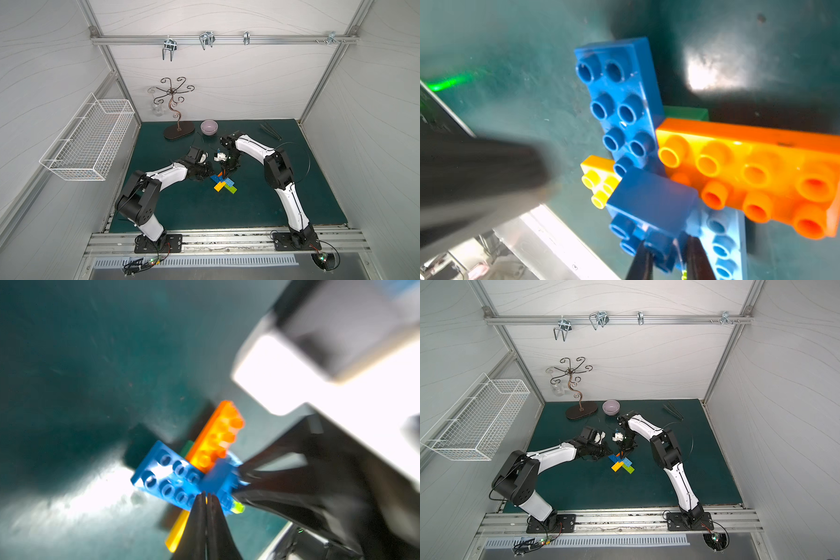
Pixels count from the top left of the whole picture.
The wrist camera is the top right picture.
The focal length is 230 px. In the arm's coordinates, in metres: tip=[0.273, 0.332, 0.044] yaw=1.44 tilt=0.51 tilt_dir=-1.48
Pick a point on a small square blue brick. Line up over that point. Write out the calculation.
Small square blue brick: pixel (652, 201)
Spot straight below the gripper: (698, 183)
Offset right in the picture ≈ -0.005 m
Offset up in the picture ≈ 0.025 m, after correcting for the viewing angle (in raw pixels, the point is below the landing spot)
Picture right, in the arm's axes = (cos(yaw), sin(yaw)) = (cos(1.44), sin(1.44)) = (0.130, 0.991)
Picture up, in the arm's axes = (-sin(yaw), cos(yaw)) = (-0.991, 0.130)
Move = offset right × picture right + offset up × picture up = -0.005 × (0.130, 0.991) + 0.025 × (-0.991, 0.130) = (-0.025, -0.002) m
New position = tip + move = (0.273, 0.332) + (-0.025, -0.002) = (0.248, 0.330) m
Distance to move = √((-0.025)² + (-0.002)²) = 0.025 m
Lined up before the move (within 0.02 m)? 0.025 ≥ 0.02, so no
